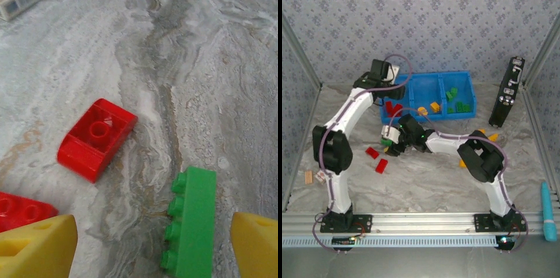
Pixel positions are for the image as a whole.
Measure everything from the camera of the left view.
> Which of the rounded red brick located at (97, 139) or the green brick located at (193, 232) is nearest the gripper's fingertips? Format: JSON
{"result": "green brick"}
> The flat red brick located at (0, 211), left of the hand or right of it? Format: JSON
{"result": "left"}
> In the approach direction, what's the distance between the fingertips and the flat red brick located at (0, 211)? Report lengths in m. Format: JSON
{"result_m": 0.031}
